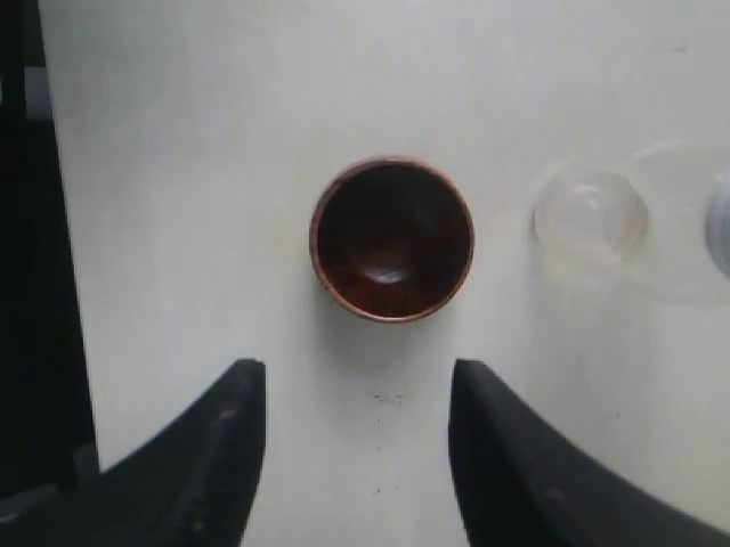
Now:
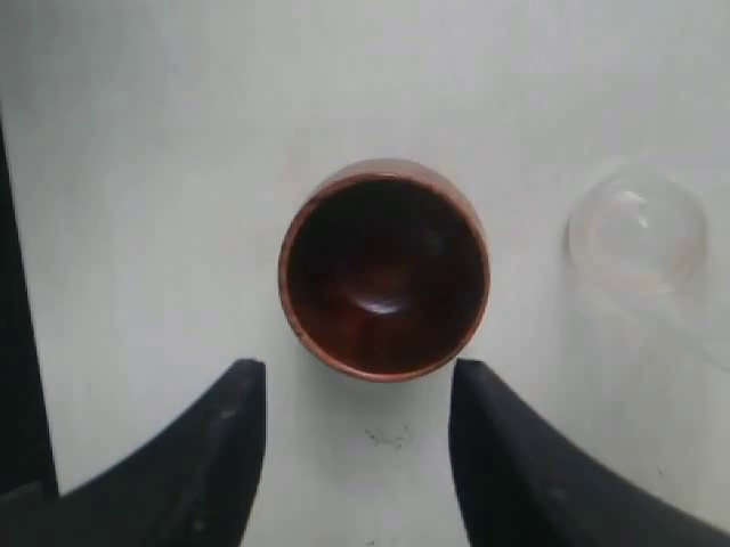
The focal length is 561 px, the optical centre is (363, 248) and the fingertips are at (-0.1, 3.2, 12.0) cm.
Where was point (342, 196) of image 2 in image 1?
[360, 178]
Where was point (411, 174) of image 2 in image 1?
[412, 160]
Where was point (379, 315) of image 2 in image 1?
[385, 283]
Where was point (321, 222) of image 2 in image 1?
[343, 201]
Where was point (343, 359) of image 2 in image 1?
[361, 307]
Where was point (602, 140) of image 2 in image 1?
[557, 142]
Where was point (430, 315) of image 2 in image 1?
[425, 279]
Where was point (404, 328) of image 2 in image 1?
[405, 290]
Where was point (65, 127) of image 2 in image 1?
[115, 142]
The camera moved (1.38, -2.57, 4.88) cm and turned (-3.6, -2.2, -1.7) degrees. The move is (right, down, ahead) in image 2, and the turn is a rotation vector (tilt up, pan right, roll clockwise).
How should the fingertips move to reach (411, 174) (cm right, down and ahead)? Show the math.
In image 1: (412, 160)
Lens distortion: small
Corrected for the turn = (412, 160) rotated by (3.6, 2.2, 1.7) degrees = (438, 125)
Parallax in y = 125 - 174 = -49 px
Pixels from centre = 125 - 248 = -123 px
Depth = (focal length * move down - pixels from centre * move ahead) / parallax = (561 * (-2.57) - (-123) * 4.88) / (-49) = (-1441.77 - (-600.24)) / (-49) = -841.53 / (-49) = 17.2 cm
Right of the camera = (x - centre x) * depth / focal length = (411 - 363) * 17.2 / 561 = 1.5 cm
Down from the camera = (y - centre y) * depth / focal length = (174 - 248) * 17.2 / 561 = -2.3 cm
From the fingertips = (right, down, depth) - fingertips = (1.5, -2.3, 17.2) - (-0.1, 3.2, 12.0) = (1.6, -5.5, 5.2) cm
If I closed now, would that point be between the fingertips? no
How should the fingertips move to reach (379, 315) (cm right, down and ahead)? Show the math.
In image 1: (385, 283)
Lens distortion: small
Corrected for the turn = (385, 283) rotated by (3.6, 2.2, 1.7) degrees = (406, 249)
Parallax in y = 249 - 315 = -66 px
Pixels from centre = 249 - 248 = 1 px
Depth = (focal length * move down - pixels from centre * move ahead) / parallax = (561 * (-2.57) - 1 * 4.88) / (-66) = (-1441.77 - 4.88) / (-66) = -1446.65 / (-66) = 21.9 cm
Right of the camera = (x - centre x) * depth / focal length = (379 - 363) * 21.9 / 561 = 0.6 cm
Down from the camera = (y - centre y) * depth / focal length = (315 - 248) * 21.9 / 561 = 2.6 cm
From the fingertips = (right, down, depth) - fingertips = (0.6, 2.6, 21.9) - (-0.1, 3.2, 12.0) = (0.7, -0.6, 9.9) cm
If I closed now, would that point be between the fingertips? no
